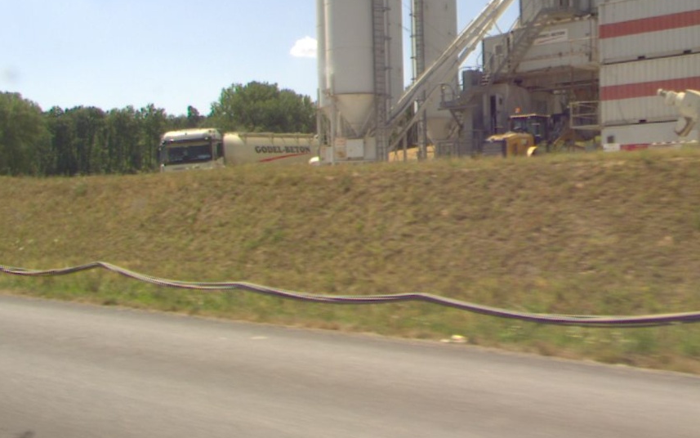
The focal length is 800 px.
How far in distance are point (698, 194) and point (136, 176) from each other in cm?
1664

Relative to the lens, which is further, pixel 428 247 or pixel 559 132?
pixel 559 132

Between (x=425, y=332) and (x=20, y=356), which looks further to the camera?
(x=425, y=332)

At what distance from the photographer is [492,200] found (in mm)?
14588

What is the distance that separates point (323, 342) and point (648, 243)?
5.61 m

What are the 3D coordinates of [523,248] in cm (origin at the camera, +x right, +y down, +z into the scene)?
(285, 47, 1302)

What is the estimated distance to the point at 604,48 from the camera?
33.6m

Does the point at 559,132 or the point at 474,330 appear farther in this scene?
the point at 559,132

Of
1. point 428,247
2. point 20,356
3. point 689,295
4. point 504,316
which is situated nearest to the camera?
point 20,356

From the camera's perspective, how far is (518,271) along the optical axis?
12.6 meters

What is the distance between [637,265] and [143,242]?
12235 millimetres

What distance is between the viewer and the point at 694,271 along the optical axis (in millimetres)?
10759

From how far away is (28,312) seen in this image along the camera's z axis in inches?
482

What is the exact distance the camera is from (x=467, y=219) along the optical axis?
14.6m

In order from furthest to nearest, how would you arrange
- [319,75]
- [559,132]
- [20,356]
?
[319,75] > [559,132] > [20,356]

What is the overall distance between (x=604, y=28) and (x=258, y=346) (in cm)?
2895

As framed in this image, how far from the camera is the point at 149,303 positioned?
45.1 ft

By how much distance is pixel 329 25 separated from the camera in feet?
121

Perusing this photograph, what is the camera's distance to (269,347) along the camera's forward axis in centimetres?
884

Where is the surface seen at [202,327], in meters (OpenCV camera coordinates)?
(-1.76, 1.28, 10.46)

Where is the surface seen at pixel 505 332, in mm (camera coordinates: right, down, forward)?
(1880, 1326, 9611)

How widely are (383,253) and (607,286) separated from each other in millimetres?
4758

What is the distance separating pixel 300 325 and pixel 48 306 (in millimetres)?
4292
